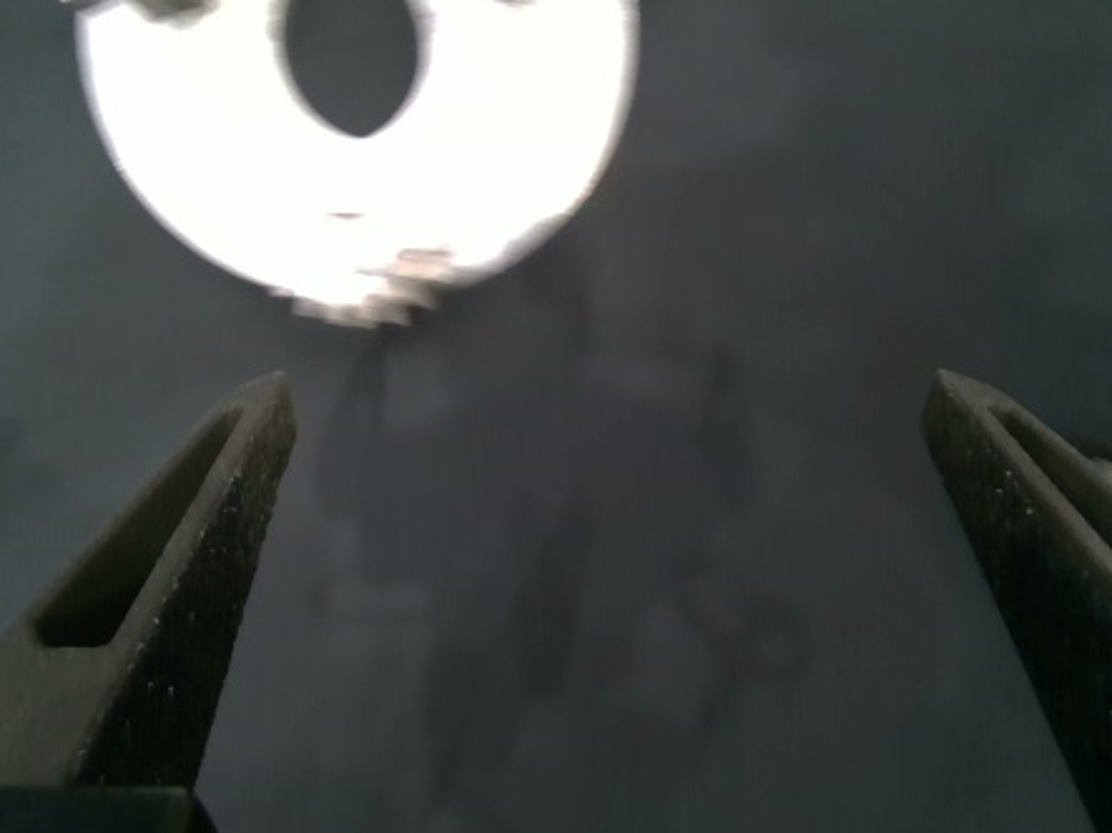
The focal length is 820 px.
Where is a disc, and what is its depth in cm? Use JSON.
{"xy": [197, 156], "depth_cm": 22.2}
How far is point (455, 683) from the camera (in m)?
0.263
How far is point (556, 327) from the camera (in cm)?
23.8
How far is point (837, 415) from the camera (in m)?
0.244
